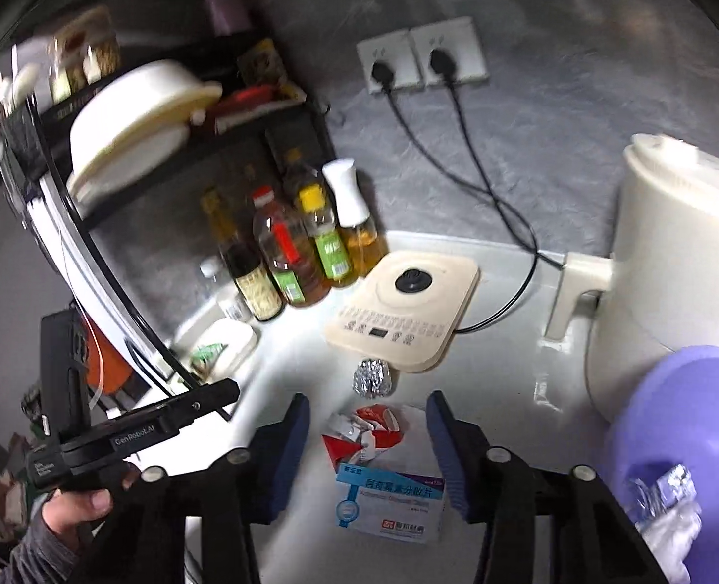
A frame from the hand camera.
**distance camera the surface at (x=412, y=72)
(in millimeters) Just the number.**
329

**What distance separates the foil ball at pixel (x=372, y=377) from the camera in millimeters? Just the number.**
335

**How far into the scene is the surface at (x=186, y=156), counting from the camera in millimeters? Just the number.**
306

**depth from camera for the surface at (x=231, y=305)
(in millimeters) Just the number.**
528

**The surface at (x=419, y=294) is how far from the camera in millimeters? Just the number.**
432

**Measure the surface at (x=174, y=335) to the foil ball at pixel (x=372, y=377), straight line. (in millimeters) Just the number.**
405

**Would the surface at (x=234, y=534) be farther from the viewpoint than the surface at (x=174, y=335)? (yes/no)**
No.

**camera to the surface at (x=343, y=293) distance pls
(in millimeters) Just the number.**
539

